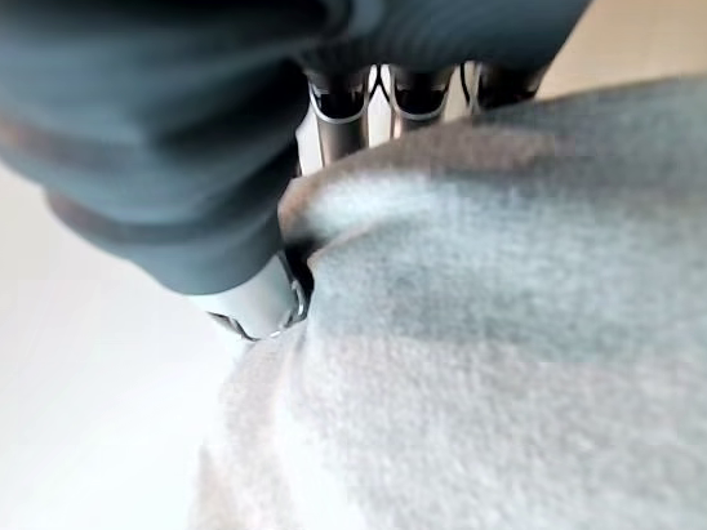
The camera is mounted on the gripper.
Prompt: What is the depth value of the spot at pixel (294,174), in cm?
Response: Roughly 7.5 cm.

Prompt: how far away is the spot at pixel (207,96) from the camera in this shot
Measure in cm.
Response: Roughly 4.6 cm.

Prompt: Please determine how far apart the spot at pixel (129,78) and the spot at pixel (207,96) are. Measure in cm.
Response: Roughly 0.8 cm.

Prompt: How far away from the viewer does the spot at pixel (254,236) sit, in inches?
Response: Roughly 2.6 in.

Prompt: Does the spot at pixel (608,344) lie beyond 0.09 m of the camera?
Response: No.

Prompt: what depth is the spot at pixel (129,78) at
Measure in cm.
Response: Roughly 4.0 cm.

